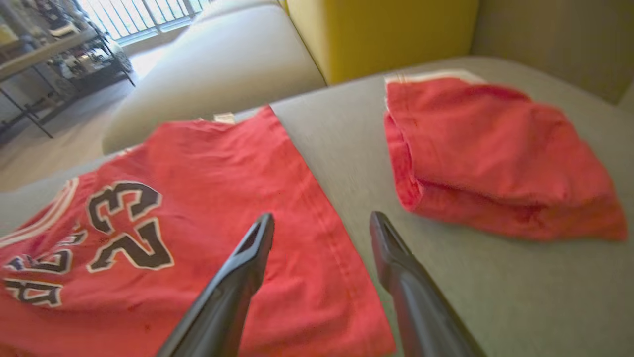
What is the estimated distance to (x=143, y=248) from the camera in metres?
0.211

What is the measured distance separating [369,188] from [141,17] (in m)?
4.279

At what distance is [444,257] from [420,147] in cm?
7.9

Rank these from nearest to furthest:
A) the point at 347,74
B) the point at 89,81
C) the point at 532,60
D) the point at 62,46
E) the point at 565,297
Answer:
the point at 565,297
the point at 532,60
the point at 347,74
the point at 62,46
the point at 89,81

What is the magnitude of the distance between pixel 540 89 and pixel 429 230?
304 mm

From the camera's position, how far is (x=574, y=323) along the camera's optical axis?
0.136 m

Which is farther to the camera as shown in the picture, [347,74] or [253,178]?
[347,74]

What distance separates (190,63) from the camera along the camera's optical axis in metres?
0.729

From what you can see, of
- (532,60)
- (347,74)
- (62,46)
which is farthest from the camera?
(62,46)

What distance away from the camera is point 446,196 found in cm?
17.1

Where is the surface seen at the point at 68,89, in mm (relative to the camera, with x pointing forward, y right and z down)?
(2159, -2313, -1010)

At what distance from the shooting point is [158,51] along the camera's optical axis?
9.343 ft

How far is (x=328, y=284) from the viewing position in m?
0.166

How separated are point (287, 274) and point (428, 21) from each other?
0.547 m

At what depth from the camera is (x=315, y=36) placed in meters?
0.596

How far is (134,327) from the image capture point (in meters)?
0.168

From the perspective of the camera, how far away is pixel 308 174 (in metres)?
0.228

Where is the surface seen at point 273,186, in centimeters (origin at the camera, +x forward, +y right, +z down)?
(23.5, -4.2, -1.2)

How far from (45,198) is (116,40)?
412.6 centimetres

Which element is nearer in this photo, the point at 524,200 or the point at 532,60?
the point at 524,200

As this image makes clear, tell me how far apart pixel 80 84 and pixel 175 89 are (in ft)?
8.550

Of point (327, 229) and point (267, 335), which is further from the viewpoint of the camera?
point (327, 229)

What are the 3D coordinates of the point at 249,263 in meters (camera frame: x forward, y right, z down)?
(0.083, -0.023, 0.022)
